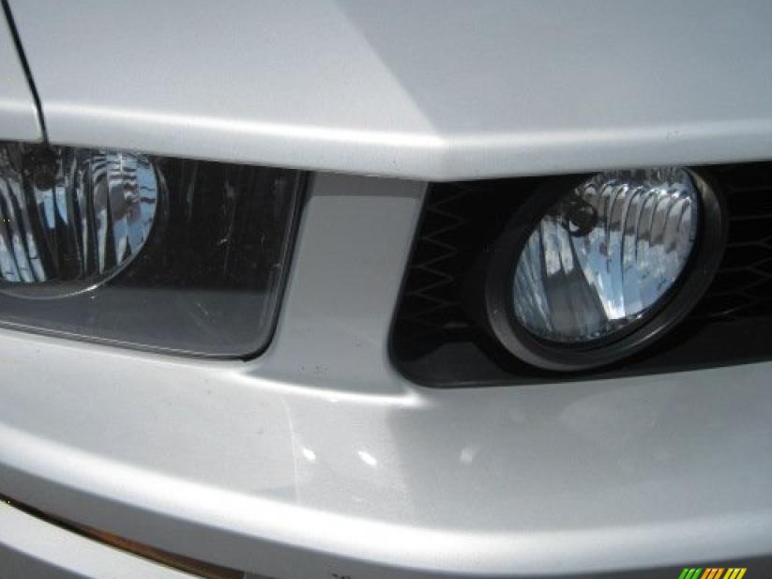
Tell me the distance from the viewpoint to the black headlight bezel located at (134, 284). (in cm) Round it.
About 116 cm.
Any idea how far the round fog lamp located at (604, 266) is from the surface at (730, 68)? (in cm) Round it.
About 16 cm.
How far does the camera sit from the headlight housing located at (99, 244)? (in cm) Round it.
About 115 cm.
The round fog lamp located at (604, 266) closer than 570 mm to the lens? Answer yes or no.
No.
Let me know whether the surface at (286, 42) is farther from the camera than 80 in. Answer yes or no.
No.
